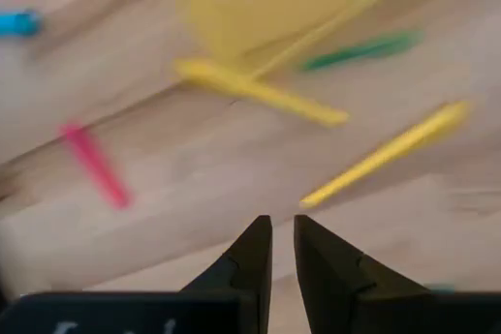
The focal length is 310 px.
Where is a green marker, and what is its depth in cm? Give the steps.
Location: (360, 48)
Edges: (303, 66), (418, 37)
Apparent size = sqrt((418 - 303)^2 + (66 - 37)^2) = 119 px
Physical size ≈ 8.5 cm
Depth = focal length * physical size / apparent size = 310 * 8.5 / 119 = 22.1 cm
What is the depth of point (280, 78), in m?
0.243
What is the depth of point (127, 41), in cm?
25.2
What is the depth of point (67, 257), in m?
0.300
